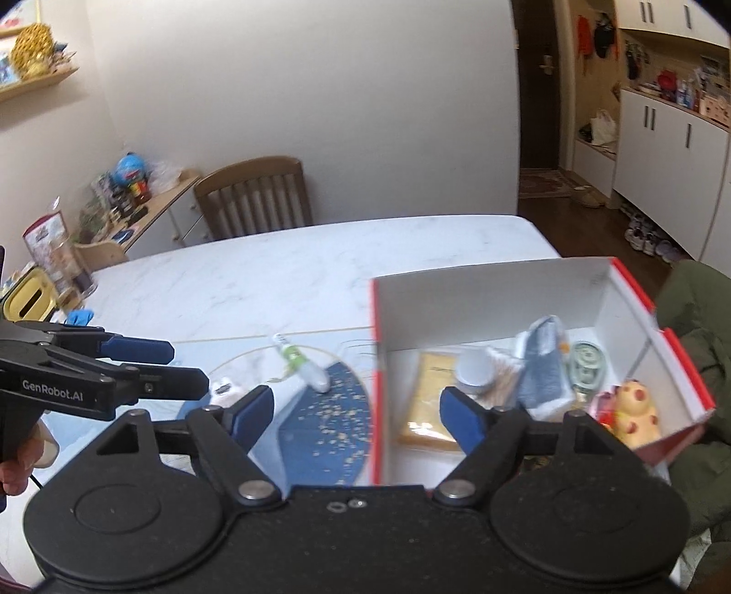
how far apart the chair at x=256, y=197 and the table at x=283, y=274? ~826 mm
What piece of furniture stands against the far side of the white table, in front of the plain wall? A brown wooden chair
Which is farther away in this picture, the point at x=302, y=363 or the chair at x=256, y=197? the chair
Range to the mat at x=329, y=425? ~333 mm
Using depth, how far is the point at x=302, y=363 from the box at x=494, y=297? ~223 mm
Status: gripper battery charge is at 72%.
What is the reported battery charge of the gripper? 72%
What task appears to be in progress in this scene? Small household items on the table appear to be being sorted or packed using hand-held grippers.
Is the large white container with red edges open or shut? The container is open.
